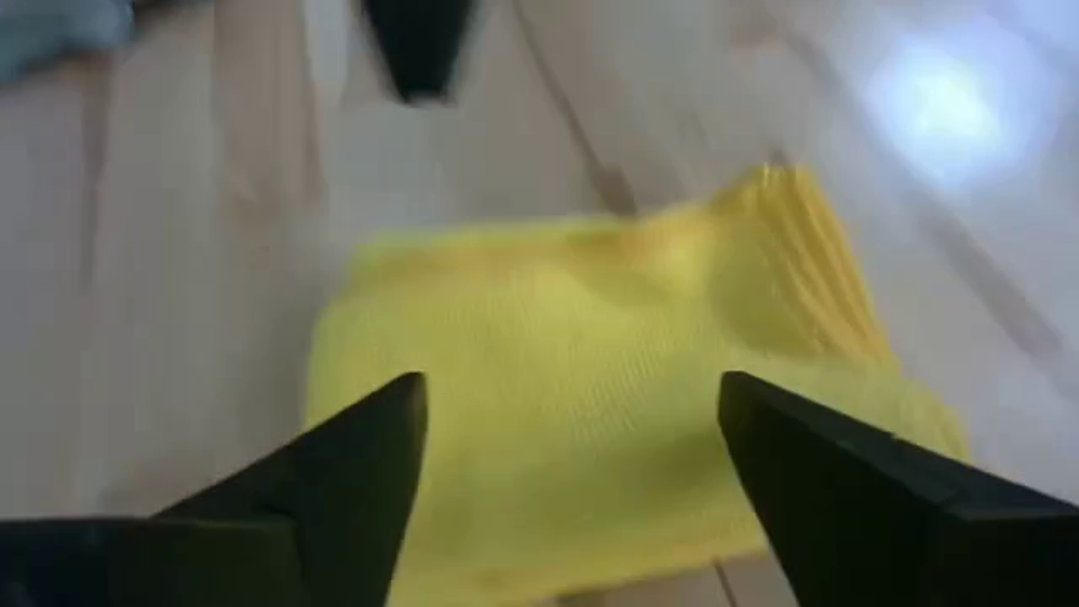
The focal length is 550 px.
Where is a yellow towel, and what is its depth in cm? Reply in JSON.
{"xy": [575, 322], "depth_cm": 15.3}
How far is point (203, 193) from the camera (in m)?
0.212
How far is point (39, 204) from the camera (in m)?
0.211
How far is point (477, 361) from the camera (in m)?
0.146
